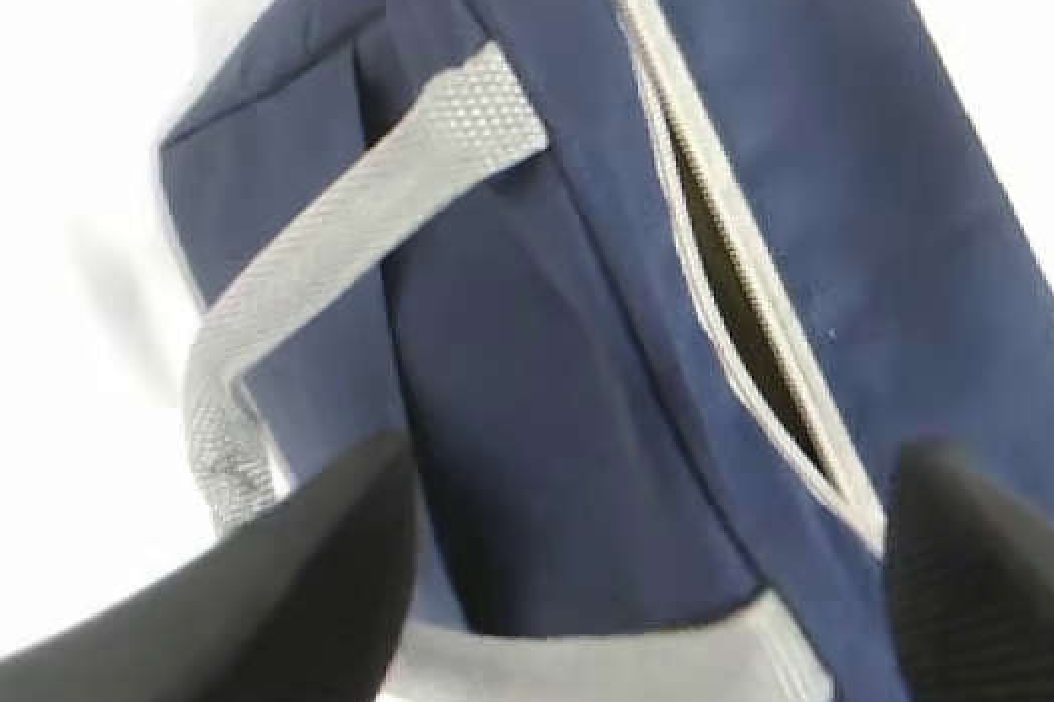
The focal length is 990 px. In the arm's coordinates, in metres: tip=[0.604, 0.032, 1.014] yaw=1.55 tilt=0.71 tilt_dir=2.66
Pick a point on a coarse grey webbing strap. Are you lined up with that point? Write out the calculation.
Coarse grey webbing strap: pixel (449, 674)
Where the gripper would land, going straight down: (405, 540)
Offset right in the picture ≈ -0.009 m, after correcting for the viewing angle (in raw pixels, the point is right of the landing spot)
Offset up in the picture ≈ -0.024 m
Picture right, in the arm's axes = (cos(yaw), sin(yaw)) = (cos(1.55), sin(1.55)) = (0.021, 1.000)
Picture up, in the arm's axes = (-sin(yaw), cos(yaw)) = (-1.000, 0.021)
Move = offset right * picture right + offset up * picture up = -0.009 * (0.021, 1.000) + (-0.024) * (-1.000, 0.021) = (0.024, -0.010) m
New position = tip + move = (0.604, 0.032) + (0.024, -0.010) = (0.628, 0.022) m
Length of the move = sqrt(0.024^2 + (-0.010)^2) = 0.026 m
Lined up (within 0.02 m)? 0.026 >= 0.02, so no
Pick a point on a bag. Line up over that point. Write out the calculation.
Bag: pixel (588, 182)
Where the gripper would land, going straight down: (405, 540)
Offset right in the picture ≈ -0.009 m, after correcting for the viewing angle (in raw pixels, the point is right of the landing spot)
Offset up in the picture ≈ 0.048 m
Picture right, in the arm's axes = (cos(yaw), sin(yaw)) = (cos(1.55), sin(1.55)) = (0.021, 1.000)
Picture up, in the arm's axes = (-sin(yaw), cos(yaw)) = (-1.000, 0.021)
Move = offset right * picture right + offset up * picture up = -0.009 * (0.021, 1.000) + 0.048 * (-1.000, 0.021) = (-0.048, -0.008) m
New position = tip + move = (0.604, 0.032) + (-0.048, -0.008) = (0.556, 0.024) m
Length of the move = sqrt((-0.048)^2 + (-0.008)^2) = 0.049 m
Lined up before moving (within 0.02 m)? 0.049 >= 0.02, so no
